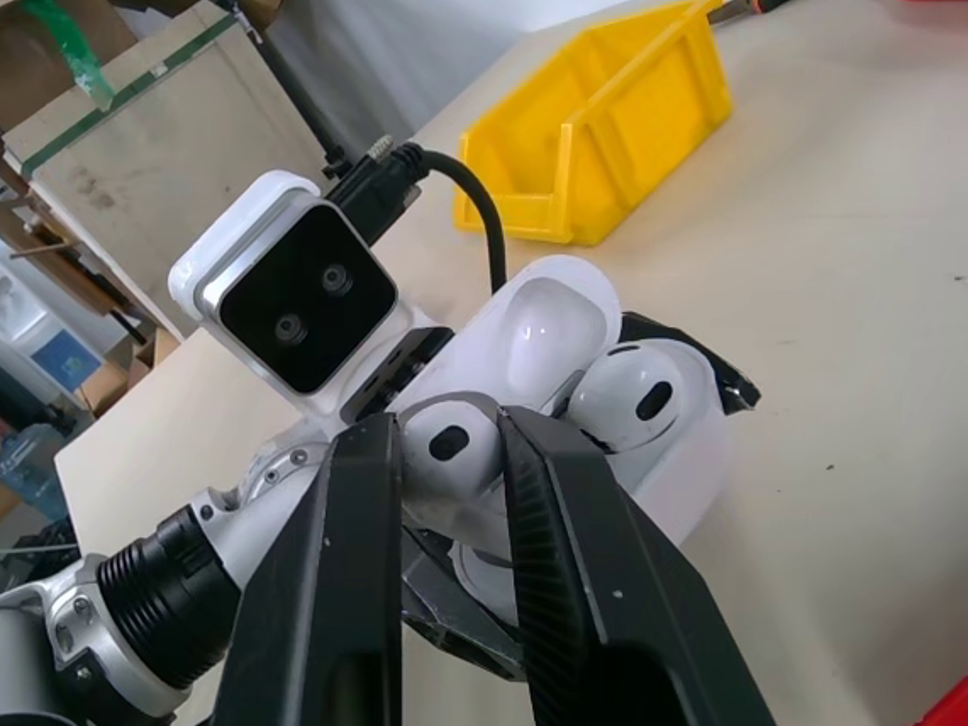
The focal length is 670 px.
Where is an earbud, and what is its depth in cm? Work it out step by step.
Location: (626, 399)
Edge pixels: (589, 367), (670, 424)
Span in the image = √((670 − 589)² + (424 − 367)²) = 99 px
Physical span ≈ 1.8 cm
Distance = focal length × physical span ÷ span in the image = 670 × 1.8 ÷ 99 = 12.2 cm
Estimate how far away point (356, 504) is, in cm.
7.1
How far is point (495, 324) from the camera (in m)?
0.127
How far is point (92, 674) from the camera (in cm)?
20.8
